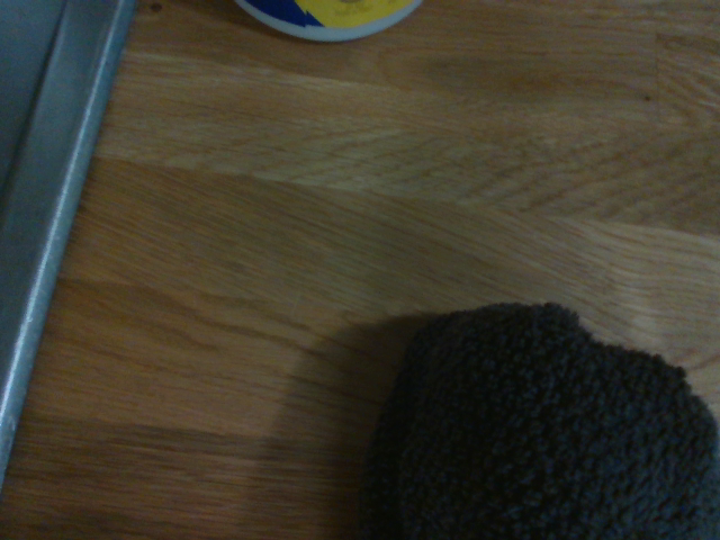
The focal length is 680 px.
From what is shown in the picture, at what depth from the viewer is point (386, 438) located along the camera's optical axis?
0.22m

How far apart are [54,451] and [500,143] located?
197 millimetres

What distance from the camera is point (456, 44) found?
285 mm

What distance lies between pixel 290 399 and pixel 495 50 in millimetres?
165

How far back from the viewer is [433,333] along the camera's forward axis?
230 mm

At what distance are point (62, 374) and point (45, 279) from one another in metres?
0.03

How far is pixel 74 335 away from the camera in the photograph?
0.785 ft

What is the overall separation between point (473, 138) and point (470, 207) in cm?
2.9

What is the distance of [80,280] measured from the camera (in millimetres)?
245

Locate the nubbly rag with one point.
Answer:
[540, 432]

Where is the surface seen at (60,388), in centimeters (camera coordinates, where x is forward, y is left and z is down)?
(23.4, 10.2, 4.2)

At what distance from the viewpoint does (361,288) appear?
0.826 ft

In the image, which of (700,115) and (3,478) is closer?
(3,478)

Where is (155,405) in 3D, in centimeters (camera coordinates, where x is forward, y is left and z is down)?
(23.4, 7.0, 4.9)

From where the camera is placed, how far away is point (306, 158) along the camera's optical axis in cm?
26.5

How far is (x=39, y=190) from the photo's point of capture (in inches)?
9.68
